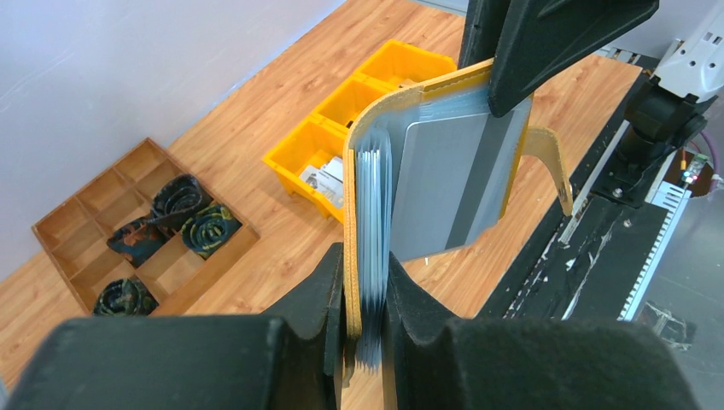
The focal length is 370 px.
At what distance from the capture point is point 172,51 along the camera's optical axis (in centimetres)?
71.2

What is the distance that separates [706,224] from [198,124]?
92.6 centimetres

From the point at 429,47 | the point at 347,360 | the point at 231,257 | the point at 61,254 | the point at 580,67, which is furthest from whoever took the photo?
the point at 429,47

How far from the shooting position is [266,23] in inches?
33.12

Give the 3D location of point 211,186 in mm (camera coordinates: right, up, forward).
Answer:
(-302, 43, 707)

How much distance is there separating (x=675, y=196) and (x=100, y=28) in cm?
95.3

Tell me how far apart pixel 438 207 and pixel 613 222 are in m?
0.49

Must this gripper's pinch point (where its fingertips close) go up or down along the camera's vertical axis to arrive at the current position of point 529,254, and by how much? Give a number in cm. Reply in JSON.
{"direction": "down", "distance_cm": 4.9}

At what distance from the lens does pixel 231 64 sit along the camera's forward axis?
821 millimetres

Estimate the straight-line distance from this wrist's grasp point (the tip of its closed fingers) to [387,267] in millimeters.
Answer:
44

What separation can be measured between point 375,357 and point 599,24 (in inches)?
5.96

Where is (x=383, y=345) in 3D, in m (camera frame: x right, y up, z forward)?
(0.004, -0.039, 0.104)

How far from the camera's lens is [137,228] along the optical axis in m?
0.59

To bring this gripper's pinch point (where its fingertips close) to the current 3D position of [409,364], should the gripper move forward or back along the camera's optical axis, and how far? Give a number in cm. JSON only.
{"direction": "back", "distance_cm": 10.2}

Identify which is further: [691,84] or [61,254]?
[61,254]

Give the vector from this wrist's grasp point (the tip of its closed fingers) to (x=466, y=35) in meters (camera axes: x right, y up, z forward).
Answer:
(0.041, 0.090, 0.001)

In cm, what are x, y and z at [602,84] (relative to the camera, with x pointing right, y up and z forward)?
(43.7, 23.3, 68.2)

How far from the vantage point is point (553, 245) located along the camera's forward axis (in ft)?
1.77

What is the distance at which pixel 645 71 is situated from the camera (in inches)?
26.98

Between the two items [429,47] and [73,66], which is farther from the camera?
[429,47]

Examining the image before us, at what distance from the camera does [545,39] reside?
0.13m

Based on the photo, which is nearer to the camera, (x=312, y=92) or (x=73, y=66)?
(x=73, y=66)

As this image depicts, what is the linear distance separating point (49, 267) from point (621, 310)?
3.061ft

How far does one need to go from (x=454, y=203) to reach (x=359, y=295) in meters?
0.09

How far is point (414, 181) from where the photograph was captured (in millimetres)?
152

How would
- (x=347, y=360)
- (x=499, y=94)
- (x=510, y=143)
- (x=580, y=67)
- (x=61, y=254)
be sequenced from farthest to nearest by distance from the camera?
(x=580, y=67) → (x=61, y=254) → (x=510, y=143) → (x=499, y=94) → (x=347, y=360)

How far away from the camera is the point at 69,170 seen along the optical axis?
0.67 metres
